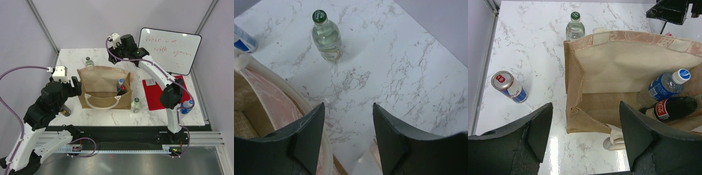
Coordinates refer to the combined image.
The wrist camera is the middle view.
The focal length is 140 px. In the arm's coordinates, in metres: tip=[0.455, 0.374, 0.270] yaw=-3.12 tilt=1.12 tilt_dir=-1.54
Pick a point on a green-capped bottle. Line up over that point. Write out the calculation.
Green-capped bottle: at (327, 36)
Going straight down, the gripper lands at: (351, 118)
Gap right in the image ~ -0.047 m
Gap up in the image ~ 0.165 m
Image right, in the arm's axes = (cos(yaw), sin(yaw)) = (cos(-3.12), sin(-3.12)) = (-1.000, -0.022)
Image up, in the arm's axes = (-sin(yaw), cos(yaw)) = (0.022, -1.000)
Move = gap right * image right + gap up * image up = -0.047 * (-1.000, -0.022) + 0.165 * (0.022, -1.000) = (0.051, -0.164) m
Goal = tip + move = (0.455, 0.374) + (0.051, -0.164) = (0.506, 0.210) m
Distance to move = sqrt(0.051**2 + (-0.164)**2) = 0.172 m
Lined up already (within 0.02 m)? 0.172 >= 0.02, so no
